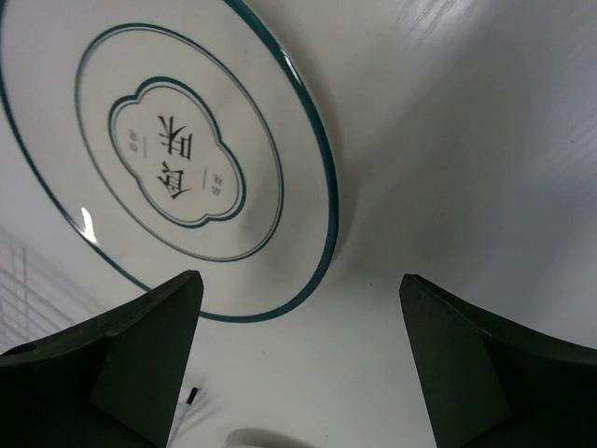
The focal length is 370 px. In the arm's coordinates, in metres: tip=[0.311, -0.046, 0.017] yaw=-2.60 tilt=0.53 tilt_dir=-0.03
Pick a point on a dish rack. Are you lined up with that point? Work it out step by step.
Dish rack: pixel (42, 303)
Where the gripper would land: (325, 244)
Offset right in the image ≈ -0.302 m
Offset up in the image ≈ -0.165 m
Image right, in the arm's axes = (cos(yaw), sin(yaw)) = (cos(-2.60), sin(-2.60)) = (-0.857, -0.516)
Image up, in the arm's axes = (-sin(yaw), cos(yaw)) = (0.516, -0.857)
Move = offset right × image right + offset up × image up = -0.302 × (-0.857, -0.516) + (-0.165) × (0.516, -0.857) = (0.174, 0.297) m
Target = tip + move = (0.311, -0.046) + (0.174, 0.297) = (0.485, 0.251) m
Length of the move = √(0.174² + 0.297²) = 0.344 m
Lined up (within 0.02 m)? 0.344 ≥ 0.02, so no
